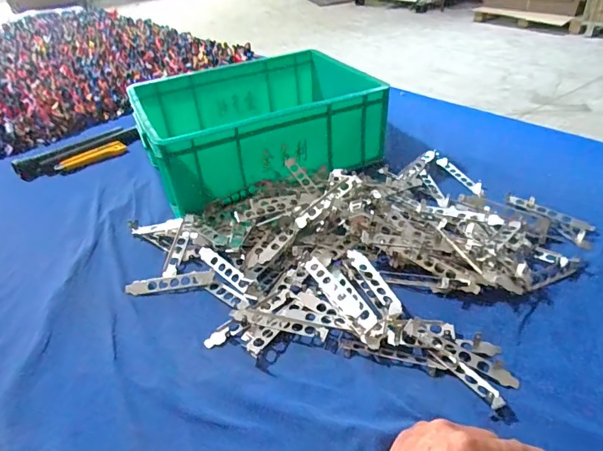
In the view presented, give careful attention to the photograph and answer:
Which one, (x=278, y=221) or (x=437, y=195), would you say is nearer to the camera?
(x=278, y=221)

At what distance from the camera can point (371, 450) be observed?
379 millimetres

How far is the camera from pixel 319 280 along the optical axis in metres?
0.552

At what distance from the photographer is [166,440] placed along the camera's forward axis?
0.414m

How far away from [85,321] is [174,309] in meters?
0.110

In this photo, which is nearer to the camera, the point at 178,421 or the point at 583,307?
the point at 178,421

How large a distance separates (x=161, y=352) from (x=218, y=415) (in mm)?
112

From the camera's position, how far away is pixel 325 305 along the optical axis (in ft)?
1.708

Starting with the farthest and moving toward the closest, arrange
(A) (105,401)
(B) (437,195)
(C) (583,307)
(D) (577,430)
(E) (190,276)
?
(B) (437,195), (E) (190,276), (C) (583,307), (A) (105,401), (D) (577,430)

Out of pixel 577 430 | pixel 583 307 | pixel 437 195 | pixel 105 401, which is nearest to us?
pixel 577 430

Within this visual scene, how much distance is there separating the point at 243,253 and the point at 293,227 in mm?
82

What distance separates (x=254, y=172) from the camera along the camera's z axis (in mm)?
717

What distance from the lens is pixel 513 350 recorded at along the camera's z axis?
0.463 metres

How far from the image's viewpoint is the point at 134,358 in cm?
49.4

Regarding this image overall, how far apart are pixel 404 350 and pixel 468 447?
0.518ft

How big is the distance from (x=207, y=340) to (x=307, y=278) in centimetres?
14.8

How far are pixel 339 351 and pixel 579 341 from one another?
25.8 centimetres

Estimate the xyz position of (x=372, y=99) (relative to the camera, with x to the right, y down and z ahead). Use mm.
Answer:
(121, -214, 735)

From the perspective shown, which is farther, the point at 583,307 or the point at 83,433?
the point at 583,307

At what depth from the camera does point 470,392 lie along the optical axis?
415 millimetres

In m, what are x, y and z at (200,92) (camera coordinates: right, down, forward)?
(-0.209, -0.274, 0.893)

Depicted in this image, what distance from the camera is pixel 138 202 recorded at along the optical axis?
0.773m

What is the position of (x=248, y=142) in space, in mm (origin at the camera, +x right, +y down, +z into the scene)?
(-83, -131, 682)
